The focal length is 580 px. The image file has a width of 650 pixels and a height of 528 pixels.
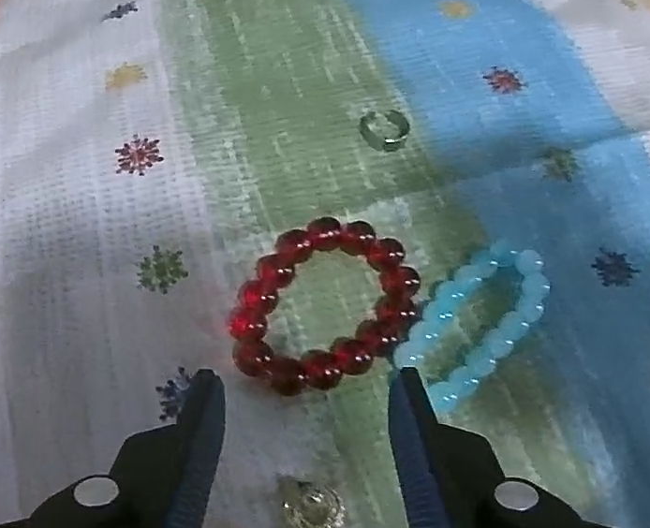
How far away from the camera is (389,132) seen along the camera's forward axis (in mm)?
266

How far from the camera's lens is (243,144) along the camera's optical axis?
259mm

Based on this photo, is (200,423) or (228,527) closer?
(200,423)

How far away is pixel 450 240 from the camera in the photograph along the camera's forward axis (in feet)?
0.785

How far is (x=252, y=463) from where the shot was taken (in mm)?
188

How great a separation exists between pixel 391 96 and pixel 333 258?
0.323 feet

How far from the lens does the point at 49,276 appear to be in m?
0.219

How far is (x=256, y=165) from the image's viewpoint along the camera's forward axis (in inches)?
9.97

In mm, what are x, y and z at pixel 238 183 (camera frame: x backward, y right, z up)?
(-248, -38, 35)

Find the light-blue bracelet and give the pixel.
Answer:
[479,323]

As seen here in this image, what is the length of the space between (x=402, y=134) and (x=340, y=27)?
8.5cm

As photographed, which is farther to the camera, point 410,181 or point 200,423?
point 410,181

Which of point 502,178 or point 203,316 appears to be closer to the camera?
point 203,316

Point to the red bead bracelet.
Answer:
(326,318)

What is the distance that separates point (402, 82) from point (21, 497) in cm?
25.5

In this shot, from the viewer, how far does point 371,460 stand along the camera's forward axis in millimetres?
193

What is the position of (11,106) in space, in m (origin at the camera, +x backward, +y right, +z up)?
(-0.264, -0.166, 0.083)

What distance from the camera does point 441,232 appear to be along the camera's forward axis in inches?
9.47

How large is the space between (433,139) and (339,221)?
0.222ft
